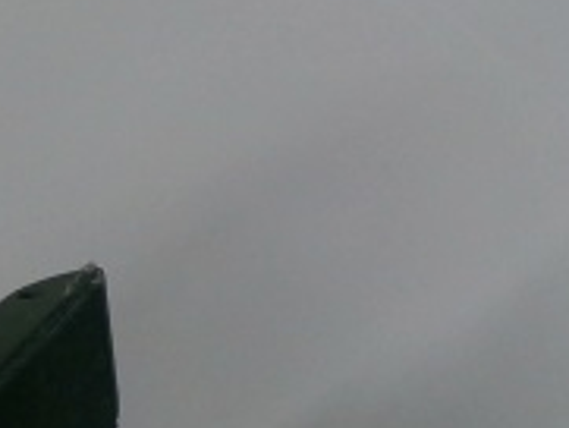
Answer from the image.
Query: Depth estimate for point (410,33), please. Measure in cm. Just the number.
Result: 19.8
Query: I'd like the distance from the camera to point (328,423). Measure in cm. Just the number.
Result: 13.7
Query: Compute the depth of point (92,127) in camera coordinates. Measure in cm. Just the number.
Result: 19.7
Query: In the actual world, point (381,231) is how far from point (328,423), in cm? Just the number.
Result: 4.8
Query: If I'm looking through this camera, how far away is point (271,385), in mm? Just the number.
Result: 143
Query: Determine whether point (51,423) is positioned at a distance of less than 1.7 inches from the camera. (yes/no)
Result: no
